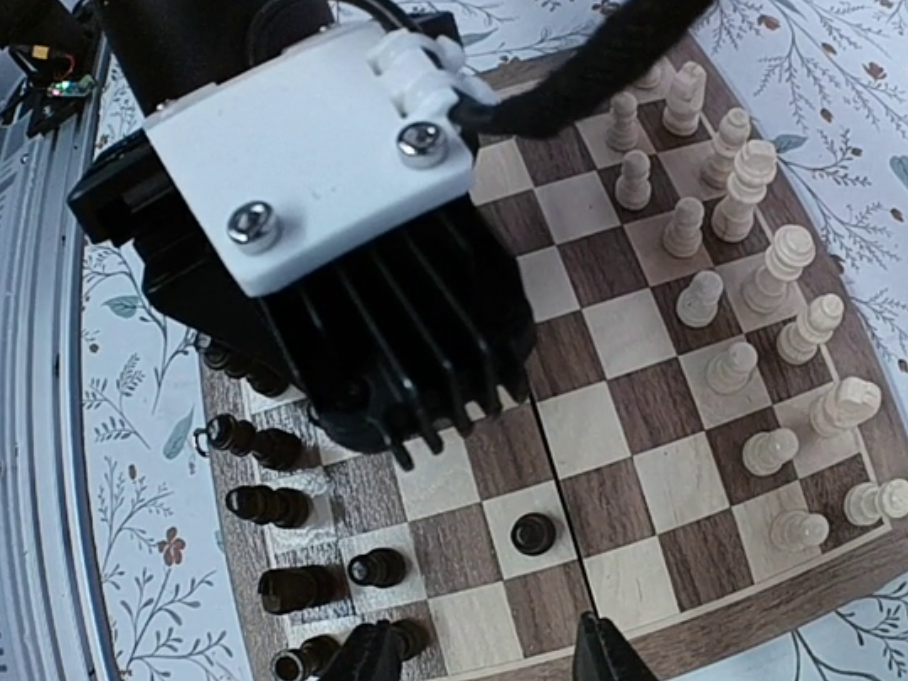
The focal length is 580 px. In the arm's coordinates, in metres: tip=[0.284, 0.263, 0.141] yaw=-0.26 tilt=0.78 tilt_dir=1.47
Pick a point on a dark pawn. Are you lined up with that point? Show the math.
Dark pawn: at (383, 567)
Where the gripper would land if lowered vertically: (529, 592)
Offset right in the picture ≈ -0.049 m
Offset up in the picture ≈ 0.011 m
Picture right, in the arm's axes = (cos(yaw), sin(yaw)) = (cos(-0.26), sin(-0.26)) = (0.966, -0.257)
Picture up, in the arm's axes = (-sin(yaw), cos(yaw)) = (0.257, 0.966)
Move = offset right × picture right + offset up × picture up = -0.049 × (0.966, -0.257) + 0.011 × (0.257, 0.966) = (-0.045, 0.023) m
New position = tip + move = (0.284, 0.263) + (-0.045, 0.023) = (0.239, 0.286) m
Length of the move = √((-0.045)² + 0.023²) = 0.051 m
Lined up (within 0.02 m)? 0.051 ≥ 0.02, so no
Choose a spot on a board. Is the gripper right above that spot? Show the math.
Board: at (624, 447)
Where the gripper would land if lowered vertically: (529, 592)
Offset right in the picture ≈ 0.037 m
Offset up in the picture ≈ 0.051 m
Picture right, in the arm's axes = (cos(yaw), sin(yaw)) = (cos(-0.26), sin(-0.26)) = (0.966, -0.257)
Picture up, in the arm's axes = (-sin(yaw), cos(yaw)) = (0.257, 0.966)
Move = offset right × picture right + offset up × picture up = 0.037 × (0.966, -0.257) + 0.051 × (0.257, 0.966) = (0.049, 0.040) m
New position = tip + move = (0.284, 0.263) + (0.049, 0.040) = (0.333, 0.303) m
Length of the move = √(0.049² + 0.040²) = 0.063 m
Lined up (within 0.02 m)? 0.063 ≥ 0.02, so no
